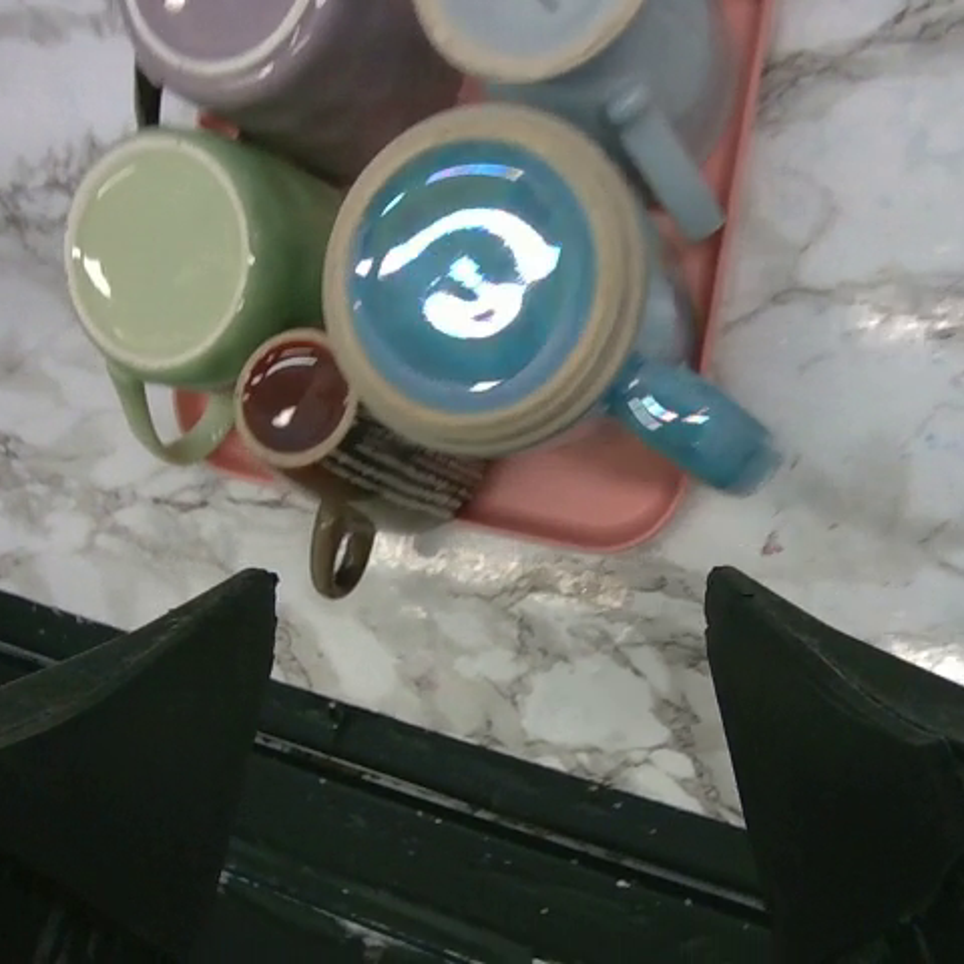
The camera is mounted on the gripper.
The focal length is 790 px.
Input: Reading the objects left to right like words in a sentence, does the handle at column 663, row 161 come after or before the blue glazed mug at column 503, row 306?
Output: after
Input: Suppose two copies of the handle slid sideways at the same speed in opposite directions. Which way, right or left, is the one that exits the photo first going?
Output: right
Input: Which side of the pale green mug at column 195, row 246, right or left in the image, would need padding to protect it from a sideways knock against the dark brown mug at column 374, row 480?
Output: right
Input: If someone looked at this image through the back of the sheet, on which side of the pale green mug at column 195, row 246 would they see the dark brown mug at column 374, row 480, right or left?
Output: left
